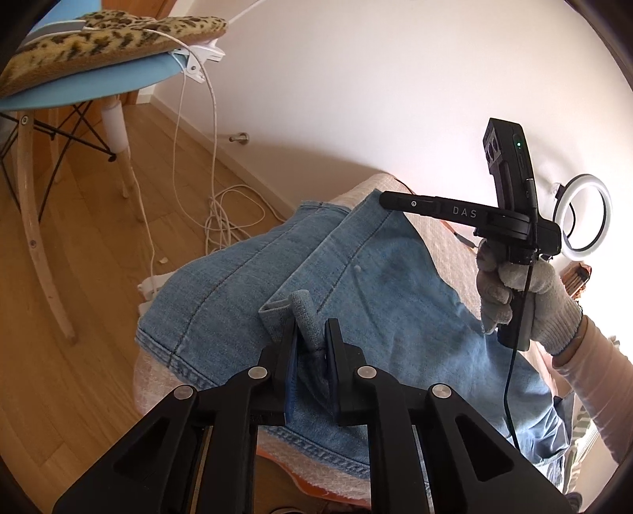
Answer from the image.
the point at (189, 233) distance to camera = 0.581 m.
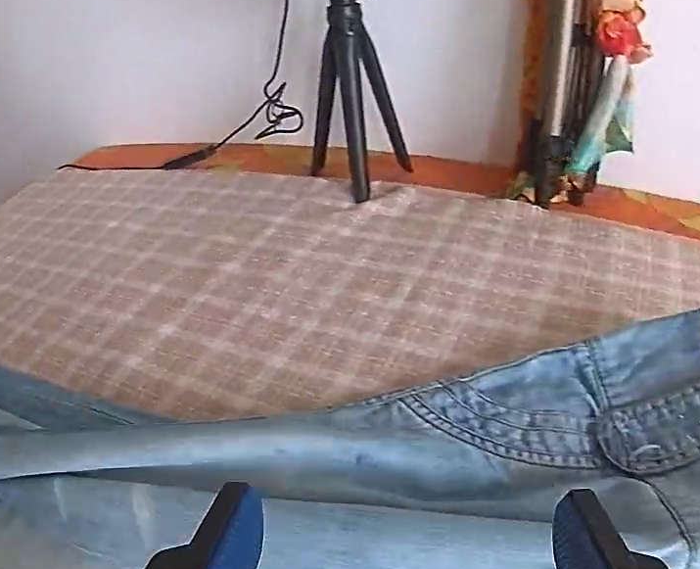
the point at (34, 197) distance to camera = 0.698 m.
